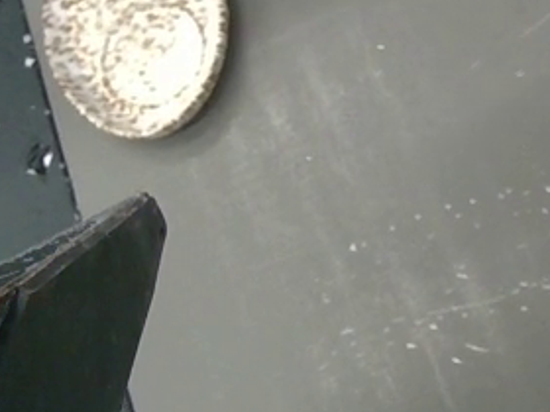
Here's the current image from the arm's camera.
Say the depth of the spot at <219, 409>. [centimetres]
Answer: Looks like 40.0 cm.
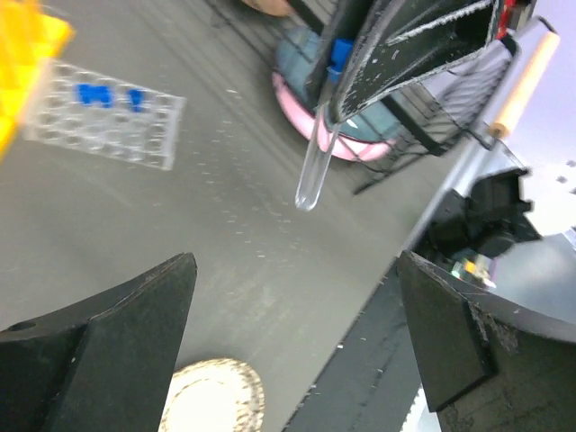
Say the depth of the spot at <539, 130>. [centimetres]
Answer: Looks like 63.5 cm.
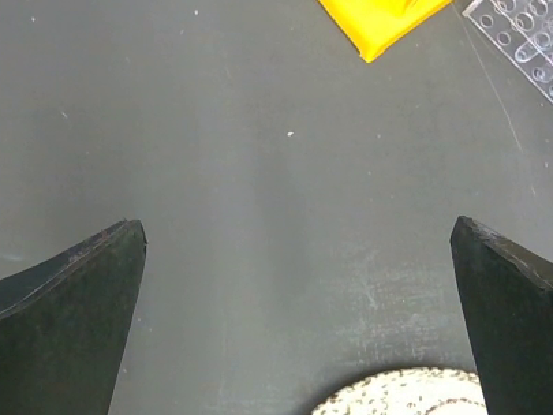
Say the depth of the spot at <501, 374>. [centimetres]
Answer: Looks like 11.4 cm.
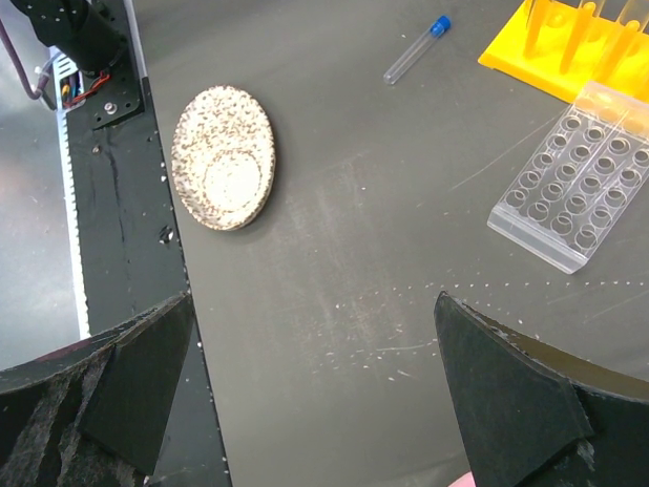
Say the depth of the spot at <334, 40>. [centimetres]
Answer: Looks like 43.9 cm.
